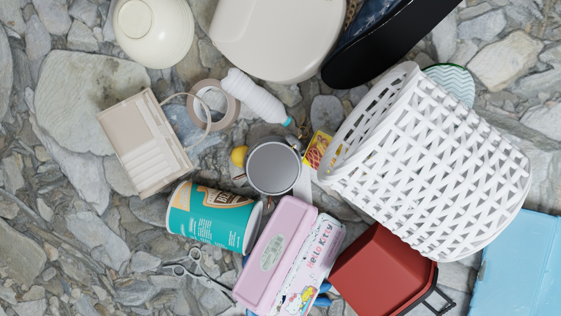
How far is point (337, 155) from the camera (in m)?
0.637
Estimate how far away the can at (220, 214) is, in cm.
72.1
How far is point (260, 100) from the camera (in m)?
0.672
